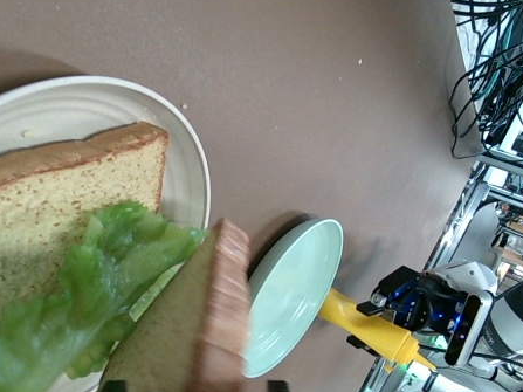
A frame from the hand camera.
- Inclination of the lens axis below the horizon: 28°
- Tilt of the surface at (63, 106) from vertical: 50°
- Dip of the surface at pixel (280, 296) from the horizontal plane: 1°
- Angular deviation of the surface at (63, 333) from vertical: 65°
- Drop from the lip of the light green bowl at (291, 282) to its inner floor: 21 millimeters
